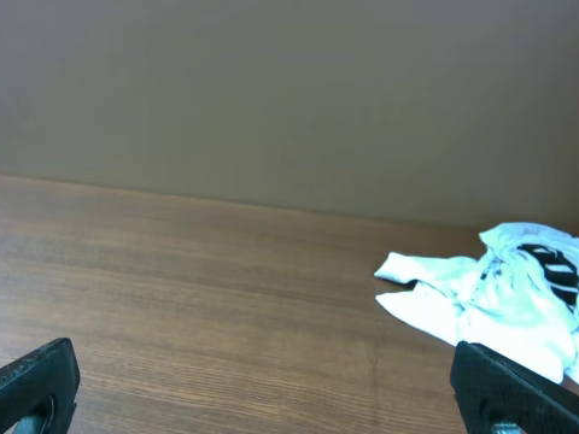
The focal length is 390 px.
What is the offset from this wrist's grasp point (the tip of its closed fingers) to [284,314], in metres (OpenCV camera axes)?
(-0.002, 0.065, 0.306)

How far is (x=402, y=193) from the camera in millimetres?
612

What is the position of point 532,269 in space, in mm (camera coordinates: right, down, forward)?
(291, 63, 478)

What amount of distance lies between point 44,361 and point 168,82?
544 millimetres

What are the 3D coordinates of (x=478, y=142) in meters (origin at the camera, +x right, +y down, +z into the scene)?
(0.269, -0.106, 0.568)

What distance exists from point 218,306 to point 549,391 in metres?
0.357

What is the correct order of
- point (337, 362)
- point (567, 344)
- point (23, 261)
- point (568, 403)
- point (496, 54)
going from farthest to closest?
point (496, 54) → point (23, 261) → point (567, 344) → point (337, 362) → point (568, 403)

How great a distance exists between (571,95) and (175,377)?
1.942 ft

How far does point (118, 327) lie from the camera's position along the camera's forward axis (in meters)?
0.358

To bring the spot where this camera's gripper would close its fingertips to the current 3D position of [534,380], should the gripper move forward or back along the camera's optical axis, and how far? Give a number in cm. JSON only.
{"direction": "back", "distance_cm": 2.2}

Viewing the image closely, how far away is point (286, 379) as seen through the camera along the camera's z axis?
0.326 meters

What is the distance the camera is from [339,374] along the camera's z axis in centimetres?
33.6

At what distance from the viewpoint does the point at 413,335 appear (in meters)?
0.391

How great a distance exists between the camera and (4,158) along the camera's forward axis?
0.636m

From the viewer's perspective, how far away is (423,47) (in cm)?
51.2

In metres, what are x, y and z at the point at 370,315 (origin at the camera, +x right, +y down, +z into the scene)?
(0.085, 0.103, 0.414)

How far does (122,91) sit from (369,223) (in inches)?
16.68

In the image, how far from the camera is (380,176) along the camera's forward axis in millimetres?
602

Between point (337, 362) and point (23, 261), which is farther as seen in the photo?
point (23, 261)

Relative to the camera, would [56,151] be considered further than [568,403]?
Yes

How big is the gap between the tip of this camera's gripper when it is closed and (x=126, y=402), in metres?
0.251

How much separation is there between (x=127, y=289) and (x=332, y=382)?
232 mm

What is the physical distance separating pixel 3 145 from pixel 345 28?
0.574 meters

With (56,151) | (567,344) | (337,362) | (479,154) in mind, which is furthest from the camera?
(56,151)

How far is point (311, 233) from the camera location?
0.566 metres

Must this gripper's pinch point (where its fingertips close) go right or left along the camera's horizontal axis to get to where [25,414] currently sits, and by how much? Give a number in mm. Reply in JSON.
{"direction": "left", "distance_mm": 46}

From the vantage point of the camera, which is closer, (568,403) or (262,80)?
(568,403)
